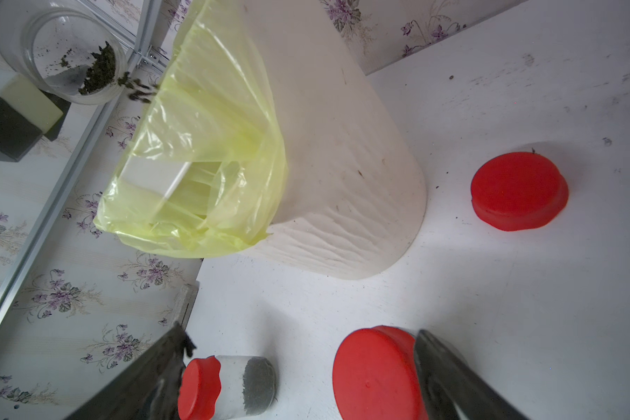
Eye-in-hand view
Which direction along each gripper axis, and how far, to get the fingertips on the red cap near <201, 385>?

Move the gripper 12.4cm left, 24.0cm down and 11.4cm forward.

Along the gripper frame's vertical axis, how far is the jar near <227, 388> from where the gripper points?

The gripper's vertical error to the jar near <227, 388>, expressed in its own frame, is 26.0cm down.

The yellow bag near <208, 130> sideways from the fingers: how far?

4.6cm left.

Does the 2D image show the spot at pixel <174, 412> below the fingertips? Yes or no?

Yes.

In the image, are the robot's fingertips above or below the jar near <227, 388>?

The robot's fingertips appear above the jar near <227, 388> in the image.

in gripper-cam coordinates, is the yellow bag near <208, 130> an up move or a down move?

It's up.

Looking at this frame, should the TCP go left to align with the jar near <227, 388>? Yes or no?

yes

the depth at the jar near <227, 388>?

32.1cm from the camera.

